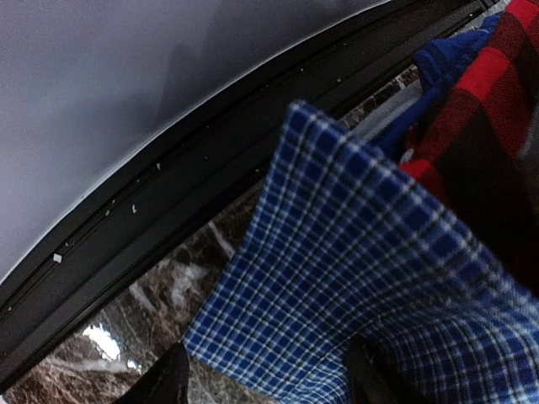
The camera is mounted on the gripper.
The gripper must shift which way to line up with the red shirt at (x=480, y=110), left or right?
Easy: right.
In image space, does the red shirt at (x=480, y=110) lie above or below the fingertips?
In the picture, the red shirt at (x=480, y=110) is above the fingertips.
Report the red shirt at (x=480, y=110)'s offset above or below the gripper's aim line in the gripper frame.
The gripper should go 3.4 in up.
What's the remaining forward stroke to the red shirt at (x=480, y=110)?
About 0.4 in along the axis.
